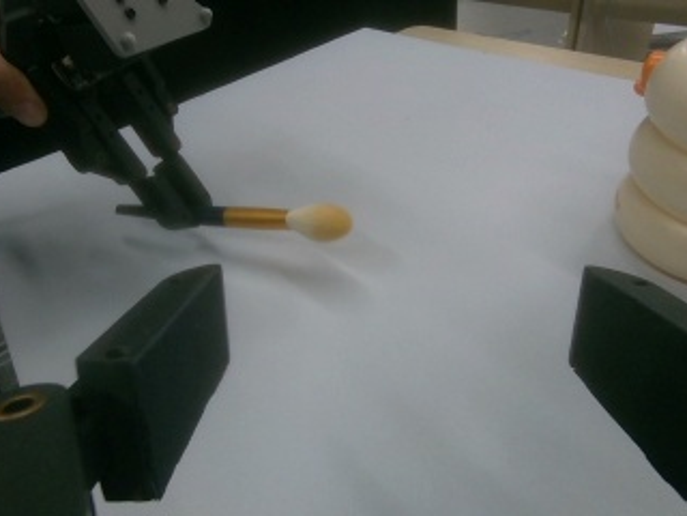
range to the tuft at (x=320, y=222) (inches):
10.2
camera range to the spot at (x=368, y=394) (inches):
8.4
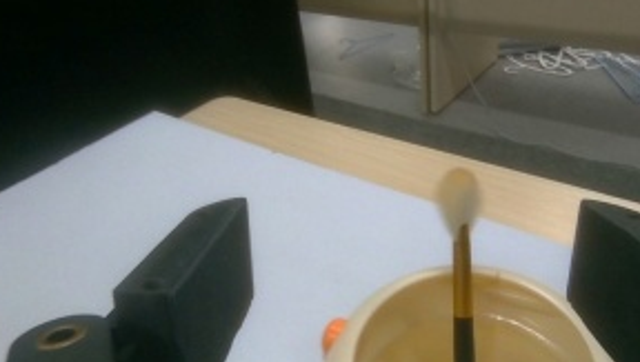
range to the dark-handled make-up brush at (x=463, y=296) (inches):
6.9
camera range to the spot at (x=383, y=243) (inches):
13.8
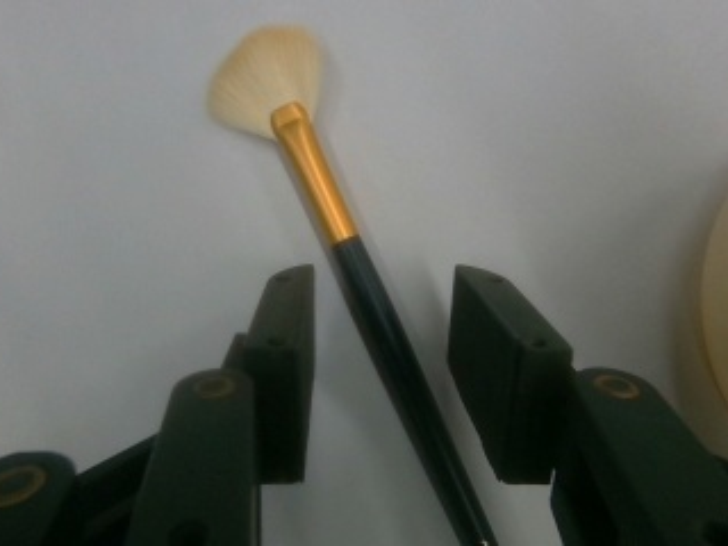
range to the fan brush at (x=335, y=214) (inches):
4.7
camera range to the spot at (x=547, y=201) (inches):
5.1
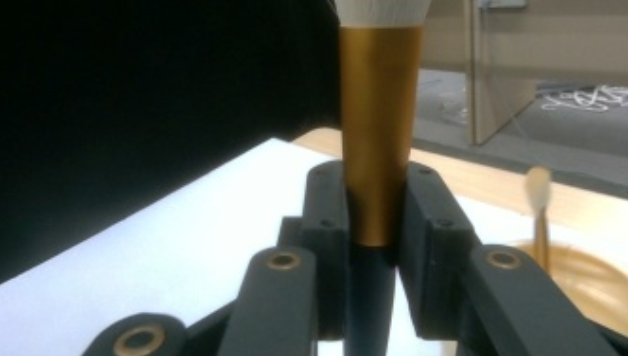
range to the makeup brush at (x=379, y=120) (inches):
3.3
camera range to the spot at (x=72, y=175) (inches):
39.9
